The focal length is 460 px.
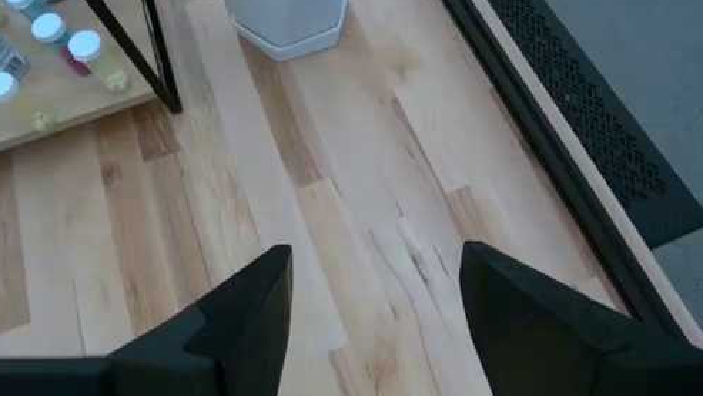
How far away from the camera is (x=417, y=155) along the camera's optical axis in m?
0.449

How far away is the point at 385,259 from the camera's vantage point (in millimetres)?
416

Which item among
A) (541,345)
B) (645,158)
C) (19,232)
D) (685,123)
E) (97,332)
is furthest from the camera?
(685,123)

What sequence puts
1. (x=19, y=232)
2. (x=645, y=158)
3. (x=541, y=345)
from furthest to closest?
(x=645, y=158) → (x=19, y=232) → (x=541, y=345)

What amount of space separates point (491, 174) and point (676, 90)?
4.402 ft

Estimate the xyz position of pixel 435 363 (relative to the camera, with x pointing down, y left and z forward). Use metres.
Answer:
(0.137, -0.069, 0.386)

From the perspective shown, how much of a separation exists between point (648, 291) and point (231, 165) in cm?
38.2

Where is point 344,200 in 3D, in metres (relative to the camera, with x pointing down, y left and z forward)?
(0.002, 0.007, 0.435)

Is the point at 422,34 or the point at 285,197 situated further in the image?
the point at 422,34

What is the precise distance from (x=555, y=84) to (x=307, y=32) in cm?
52.3

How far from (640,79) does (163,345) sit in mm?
1704

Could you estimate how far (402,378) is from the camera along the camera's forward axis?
15.06 inches

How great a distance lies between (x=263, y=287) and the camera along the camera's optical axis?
8.1 cm

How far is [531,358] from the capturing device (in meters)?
0.074

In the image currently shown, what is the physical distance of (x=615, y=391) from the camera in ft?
0.182

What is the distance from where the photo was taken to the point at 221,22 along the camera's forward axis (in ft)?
1.674

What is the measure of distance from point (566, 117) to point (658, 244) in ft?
0.780

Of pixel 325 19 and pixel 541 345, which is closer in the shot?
pixel 541 345

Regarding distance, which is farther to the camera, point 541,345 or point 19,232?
point 19,232

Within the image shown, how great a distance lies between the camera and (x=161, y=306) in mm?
406

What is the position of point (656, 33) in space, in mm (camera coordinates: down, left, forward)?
(-533, -984, 1502)

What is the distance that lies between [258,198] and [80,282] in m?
0.180

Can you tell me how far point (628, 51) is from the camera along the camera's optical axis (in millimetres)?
1478
